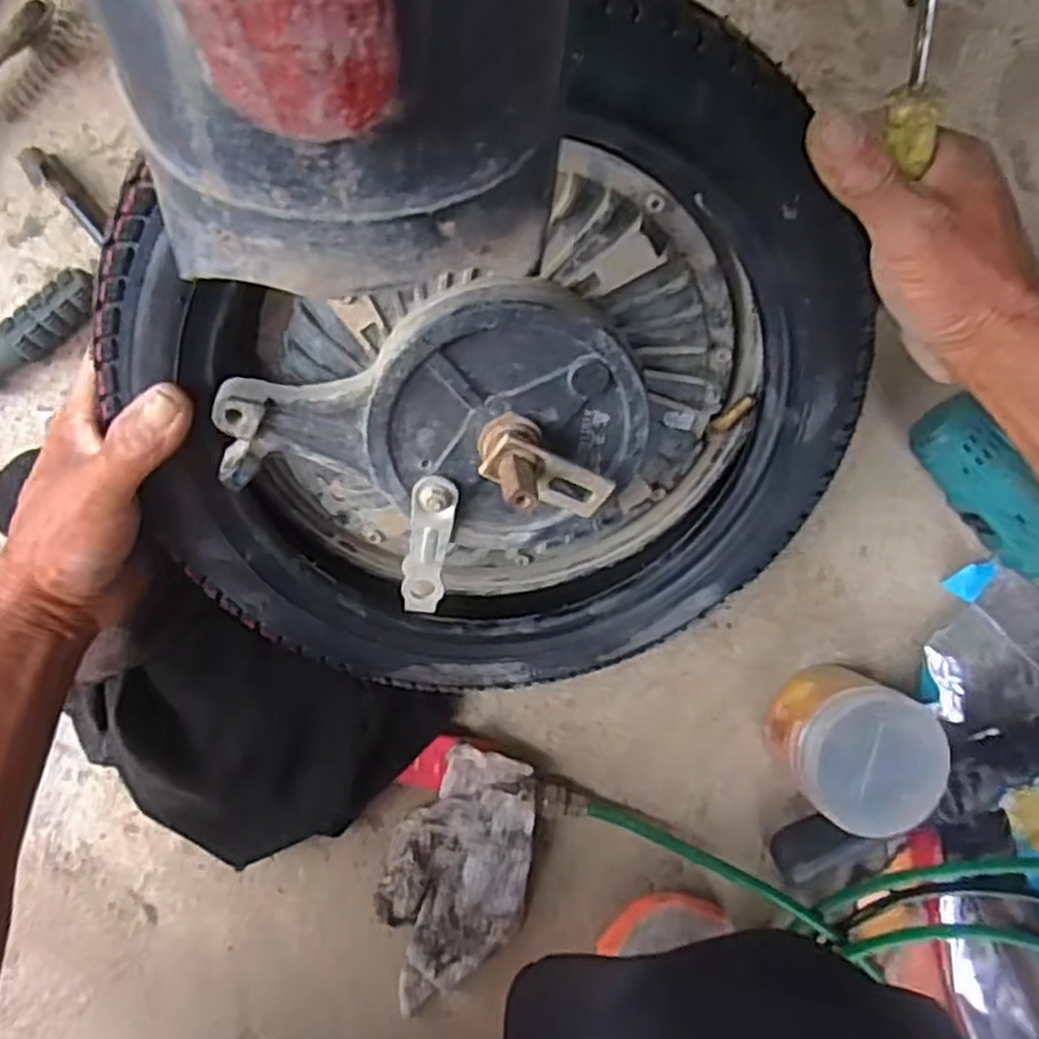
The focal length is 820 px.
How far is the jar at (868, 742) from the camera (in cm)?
49.8
